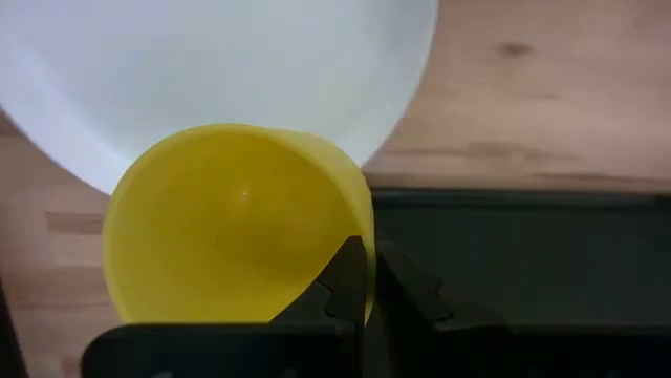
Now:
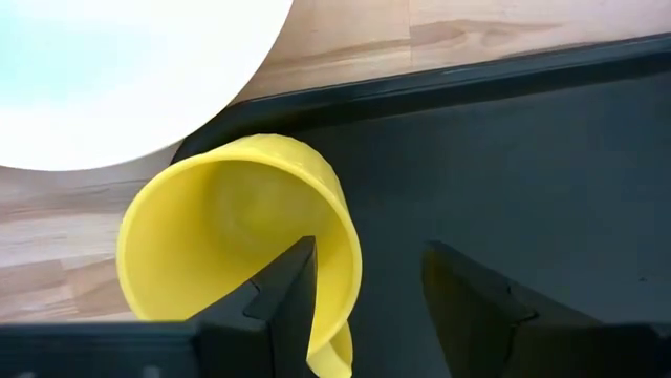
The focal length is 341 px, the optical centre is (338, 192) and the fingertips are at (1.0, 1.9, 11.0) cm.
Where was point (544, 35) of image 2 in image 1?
[565, 164]
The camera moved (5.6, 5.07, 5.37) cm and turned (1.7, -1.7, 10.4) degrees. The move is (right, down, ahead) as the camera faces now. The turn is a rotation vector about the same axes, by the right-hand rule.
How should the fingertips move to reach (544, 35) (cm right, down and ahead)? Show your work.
In image 1: (565, 164)
Lens distortion: small
Corrected for the turn = (565, 164) rotated by (-1.7, 1.7, -10.4) degrees = (571, 132)
Disparity in y = 132 - 35 = 97 px
Pixels from centre = 132 - 192 = -60 px
Depth = (focal length * move down - pixels from centre * move ahead) / disparity = (341 * 5.07 - (-60) * 5.37) / 97 = (1728.87 - (-322.2)) / 97 = 2051.07 / 97 = 21.1 cm
Right of the camera ≈ 12.9 cm
Down from the camera ≈ -9.9 cm
From the fingertips = (right, down, depth) - fingertips = (12.9, -9.9, 21.1) - (1.0, 1.9, 11.0) = (11.9, -11.8, 10.1) cm
Is that point where the fingertips would close? no
